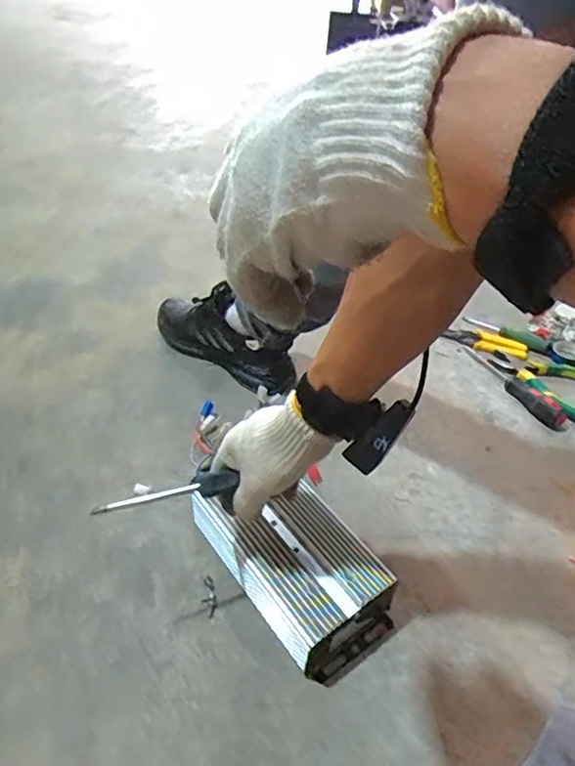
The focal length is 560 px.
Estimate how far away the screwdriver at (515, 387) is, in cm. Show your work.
Edges: (463, 346), (564, 428)
Physical size across the line of sight ≈ 21.3 cm
Size in pixels = √((564 − 463)² + (428 − 346)²) = 130 px
Distance = focal length × physical size / size in pixels = 560 × 21.3 / 130 = 91.8 cm
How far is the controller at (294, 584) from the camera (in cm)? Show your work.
Edges: (192, 494), (331, 684)
Physical size across the line of sight ≈ 26.0 cm
Size in pixels = √((331 − 192)² + (684 − 494)²) = 235 px
Distance = focal length × physical size / size in pixels = 560 × 26.0 / 235 = 62.0 cm
